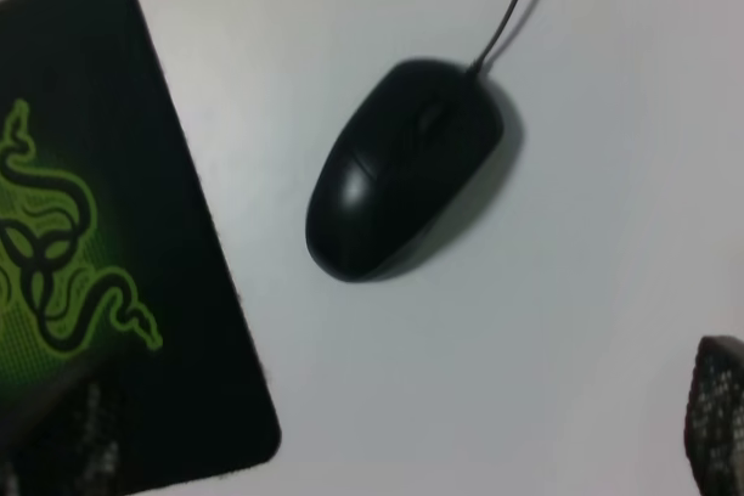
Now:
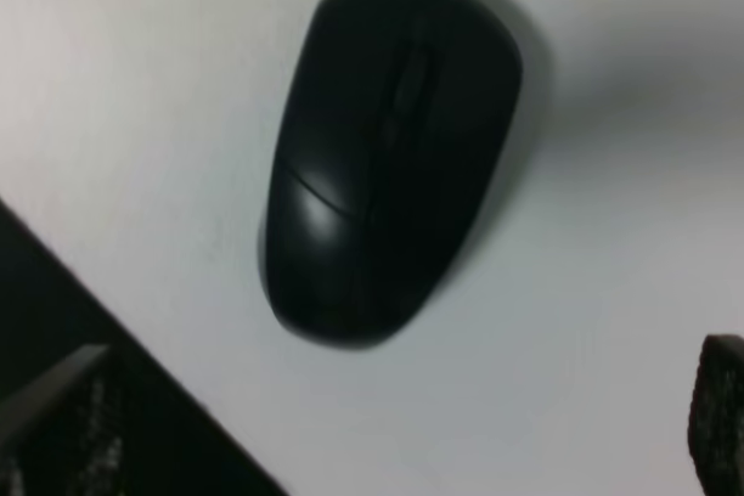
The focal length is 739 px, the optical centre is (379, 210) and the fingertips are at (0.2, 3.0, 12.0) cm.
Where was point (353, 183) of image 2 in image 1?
[377, 160]
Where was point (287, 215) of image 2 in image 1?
[335, 175]
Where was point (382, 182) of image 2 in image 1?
[393, 164]
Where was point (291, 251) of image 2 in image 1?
[330, 197]
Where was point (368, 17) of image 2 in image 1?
[417, 78]
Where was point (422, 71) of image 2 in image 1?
[438, 112]
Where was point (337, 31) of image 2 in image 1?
[396, 82]
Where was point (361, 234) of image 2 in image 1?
[371, 191]
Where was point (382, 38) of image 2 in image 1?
[421, 90]
